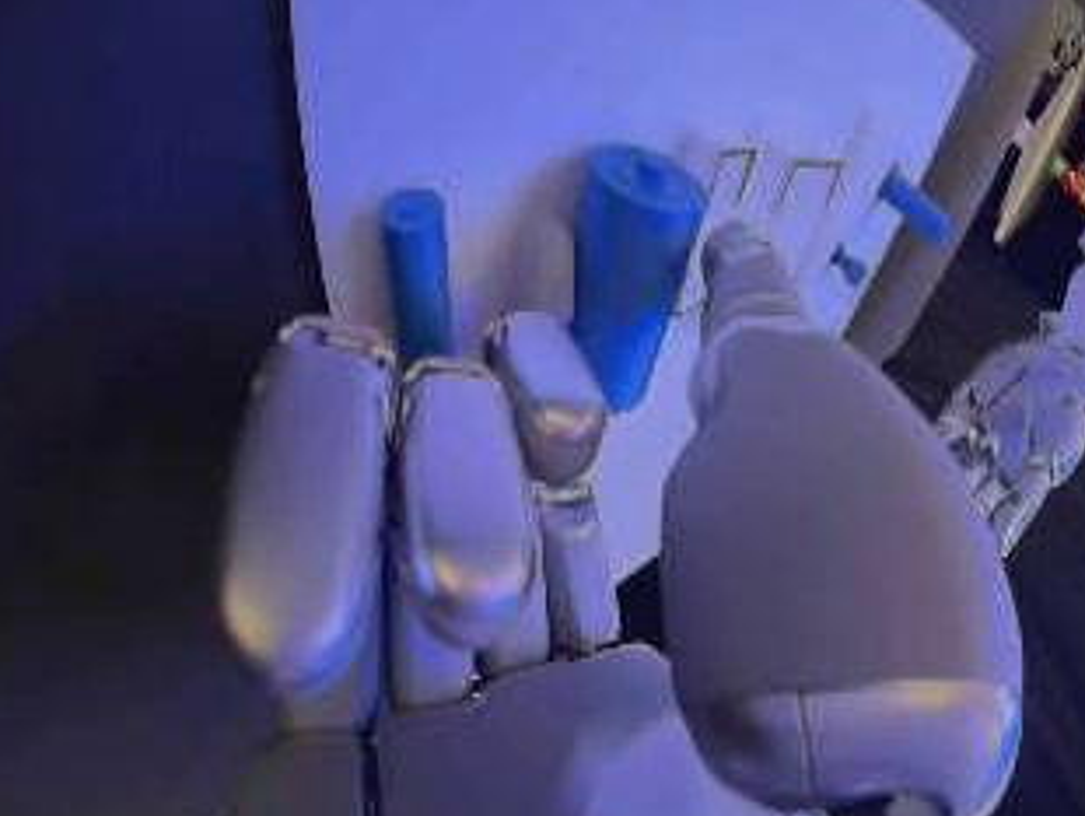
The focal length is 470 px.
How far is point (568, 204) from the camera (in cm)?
12.9
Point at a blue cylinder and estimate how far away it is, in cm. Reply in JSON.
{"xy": [638, 208], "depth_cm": 11.1}
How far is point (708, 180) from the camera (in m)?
0.143
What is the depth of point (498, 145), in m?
0.106
